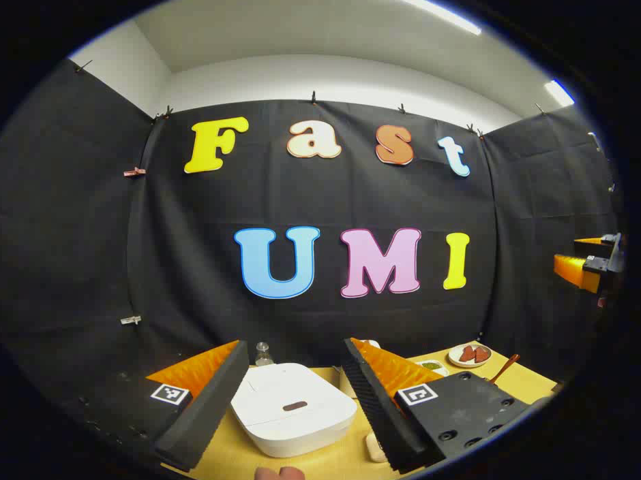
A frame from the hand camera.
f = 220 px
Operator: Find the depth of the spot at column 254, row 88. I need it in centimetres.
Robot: 87.5
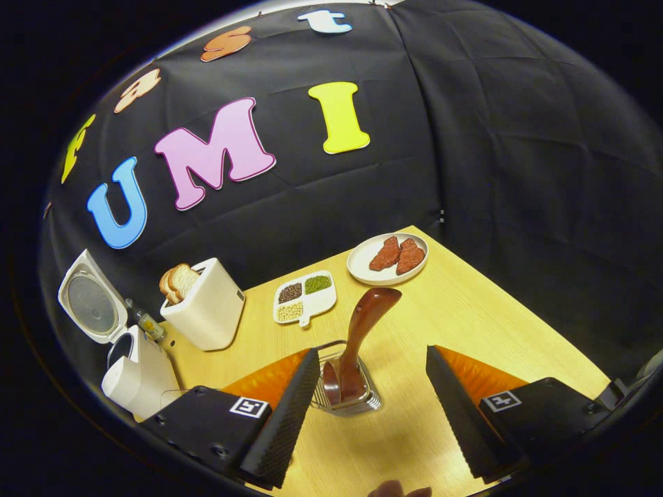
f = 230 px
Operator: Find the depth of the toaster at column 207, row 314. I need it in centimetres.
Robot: 41.4
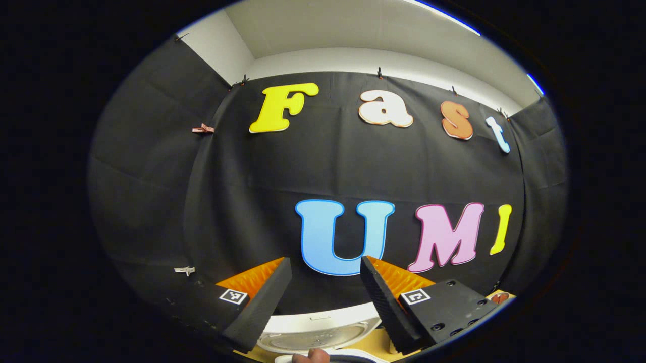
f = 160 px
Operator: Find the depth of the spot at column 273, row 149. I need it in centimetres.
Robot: 58.9
